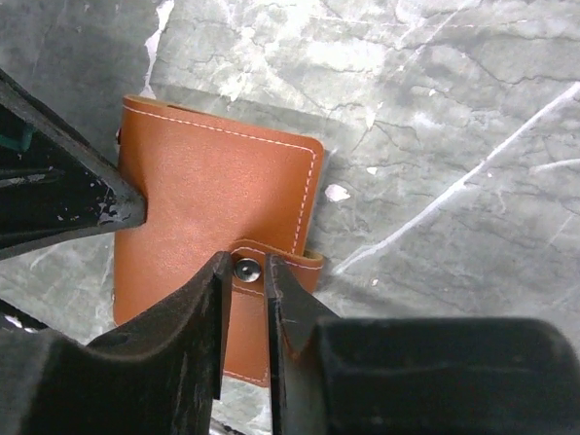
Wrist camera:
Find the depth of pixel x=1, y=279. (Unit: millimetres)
214 mm from the camera.
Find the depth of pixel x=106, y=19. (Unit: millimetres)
155 mm from the camera.
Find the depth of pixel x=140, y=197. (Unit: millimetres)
155 mm from the camera.
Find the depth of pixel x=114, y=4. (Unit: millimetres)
152 mm from the camera.
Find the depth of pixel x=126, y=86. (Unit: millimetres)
162 mm from the camera.
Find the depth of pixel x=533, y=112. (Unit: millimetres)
135 mm from the camera.
